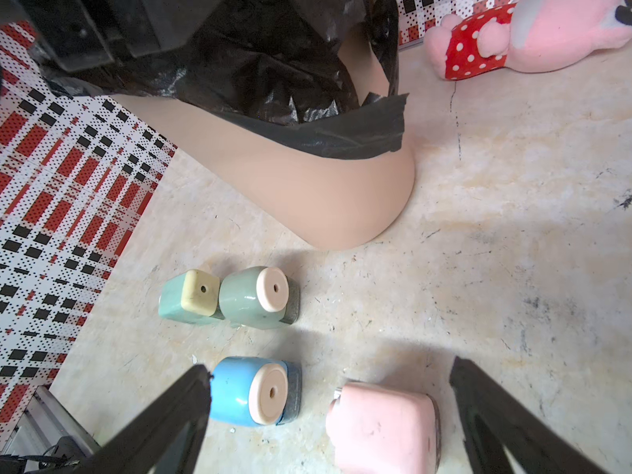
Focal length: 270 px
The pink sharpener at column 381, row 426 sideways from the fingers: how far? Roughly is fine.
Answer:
About 0.04 m to the right, I think.
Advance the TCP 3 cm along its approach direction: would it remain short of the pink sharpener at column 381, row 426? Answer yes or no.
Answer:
Yes.
